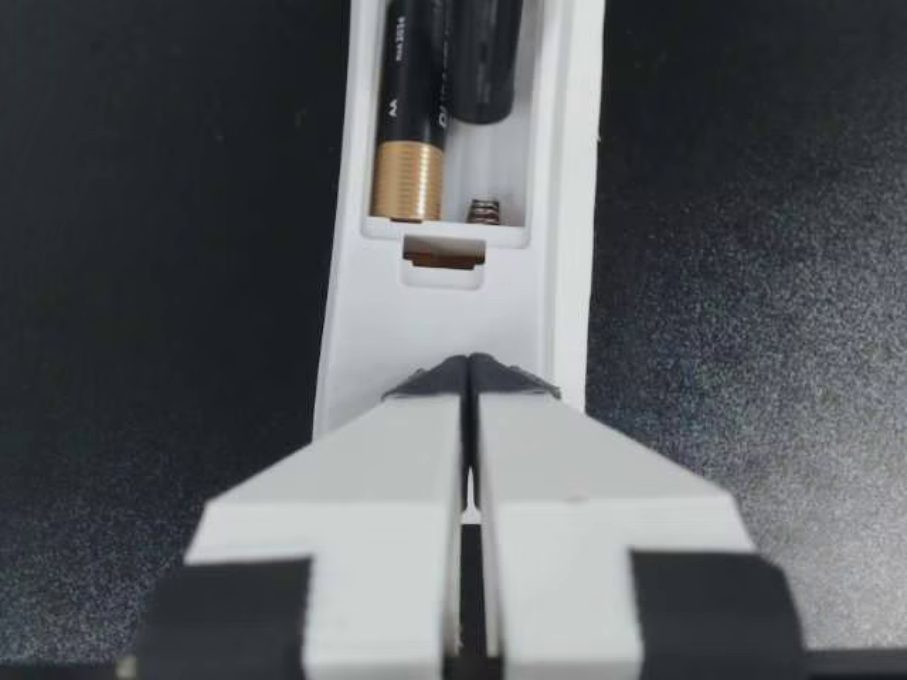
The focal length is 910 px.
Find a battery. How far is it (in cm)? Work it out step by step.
Location: (411, 114)
Opposite edges: (380, 107), (445, 112)
Apparent span = sqrt((445 - 380)^2 + (112 - 107)^2) = 65 px
Actual span ≈ 1.3 cm
Distance from the camera = focal length * actual span / apparent span = 910 * 1.3 / 65 = 18.2 cm
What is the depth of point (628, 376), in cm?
19.2
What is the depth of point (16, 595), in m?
0.18
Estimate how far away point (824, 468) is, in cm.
19.0
